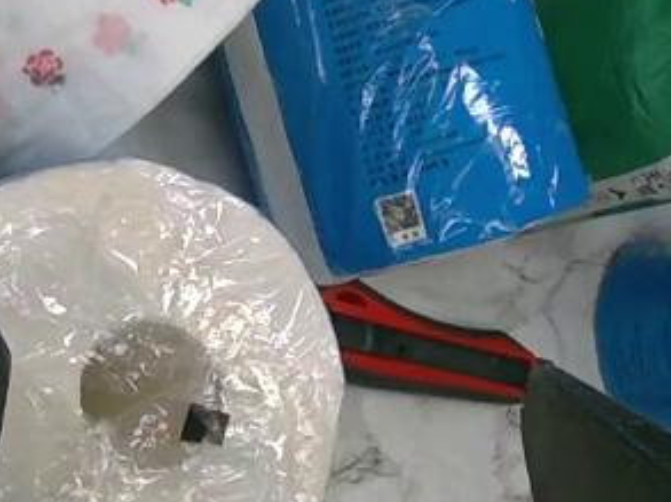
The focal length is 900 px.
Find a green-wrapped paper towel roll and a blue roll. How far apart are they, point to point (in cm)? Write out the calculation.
Green-wrapped paper towel roll: at (656, 12), depth ≈ 31.6 cm
Blue roll: at (401, 115), depth ≈ 27.4 cm
Difference in the image plane ≈ 10.5 cm
Depth difference = 31.6 − 27.4 = 4.2 cm
Distance = √(difference in the image plane² + depth difference²) = √(10.5² + 4.2²) = 11.3 cm
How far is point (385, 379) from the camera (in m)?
0.362
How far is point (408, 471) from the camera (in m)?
0.383
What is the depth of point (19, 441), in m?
0.184
